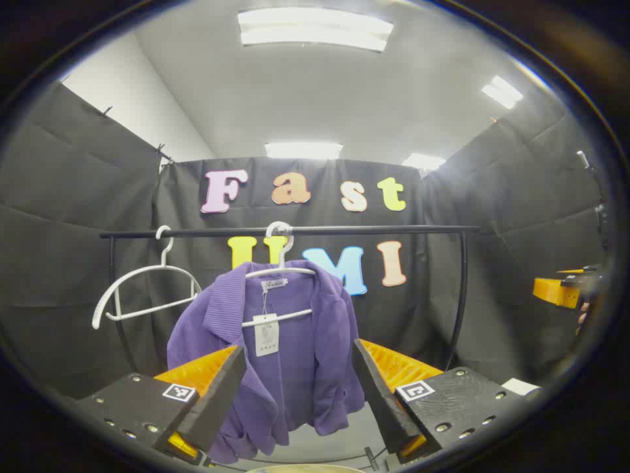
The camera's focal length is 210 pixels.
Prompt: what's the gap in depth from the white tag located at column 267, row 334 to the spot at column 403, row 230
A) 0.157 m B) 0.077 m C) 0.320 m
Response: B)

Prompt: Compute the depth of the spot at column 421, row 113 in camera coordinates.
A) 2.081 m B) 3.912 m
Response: A)

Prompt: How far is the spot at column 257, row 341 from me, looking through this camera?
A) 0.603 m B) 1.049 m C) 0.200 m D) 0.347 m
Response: D)

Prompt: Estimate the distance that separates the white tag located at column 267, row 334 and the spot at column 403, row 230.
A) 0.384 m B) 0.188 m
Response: A)

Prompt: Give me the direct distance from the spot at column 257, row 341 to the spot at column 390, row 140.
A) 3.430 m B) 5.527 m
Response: A)

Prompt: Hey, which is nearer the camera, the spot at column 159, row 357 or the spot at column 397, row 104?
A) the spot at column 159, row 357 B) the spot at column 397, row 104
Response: A)

